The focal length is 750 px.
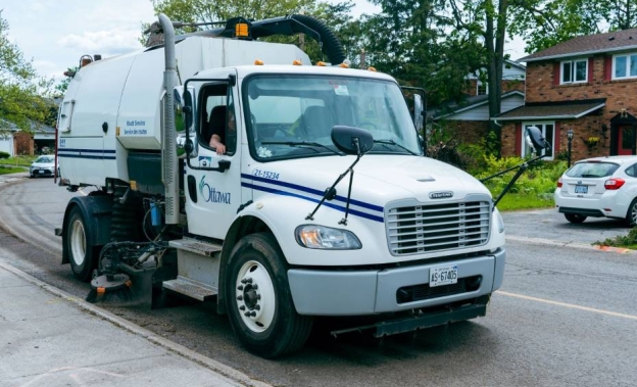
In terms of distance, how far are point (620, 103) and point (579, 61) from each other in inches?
147

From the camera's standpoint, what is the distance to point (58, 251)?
13.1 m

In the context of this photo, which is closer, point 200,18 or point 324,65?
point 324,65

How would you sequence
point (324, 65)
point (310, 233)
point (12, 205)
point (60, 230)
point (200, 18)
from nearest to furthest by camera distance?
point (310, 233) < point (324, 65) < point (60, 230) < point (12, 205) < point (200, 18)

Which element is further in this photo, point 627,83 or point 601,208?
point 627,83

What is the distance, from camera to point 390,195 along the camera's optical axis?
571 centimetres

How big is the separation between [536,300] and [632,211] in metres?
8.69

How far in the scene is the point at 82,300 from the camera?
835cm

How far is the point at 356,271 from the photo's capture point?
5679 millimetres

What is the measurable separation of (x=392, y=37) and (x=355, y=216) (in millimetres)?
38512

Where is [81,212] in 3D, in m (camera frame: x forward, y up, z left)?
(9.94, -0.26, 3.15)

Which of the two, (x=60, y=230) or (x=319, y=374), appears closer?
(x=319, y=374)

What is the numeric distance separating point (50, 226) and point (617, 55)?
89.7 feet

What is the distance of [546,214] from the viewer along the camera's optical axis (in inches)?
774

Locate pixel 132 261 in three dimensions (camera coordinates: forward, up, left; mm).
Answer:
(8910, -813, 2214)

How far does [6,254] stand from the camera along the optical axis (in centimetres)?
1277

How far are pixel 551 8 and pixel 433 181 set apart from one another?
140 feet

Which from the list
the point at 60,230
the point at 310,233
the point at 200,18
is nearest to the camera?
the point at 310,233

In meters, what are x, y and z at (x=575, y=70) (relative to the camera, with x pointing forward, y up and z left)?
(37.12, 6.11, -12.81)

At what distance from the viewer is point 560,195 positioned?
671 inches

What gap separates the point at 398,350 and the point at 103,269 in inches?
163

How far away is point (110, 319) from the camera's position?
716 centimetres

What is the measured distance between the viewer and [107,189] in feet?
32.7
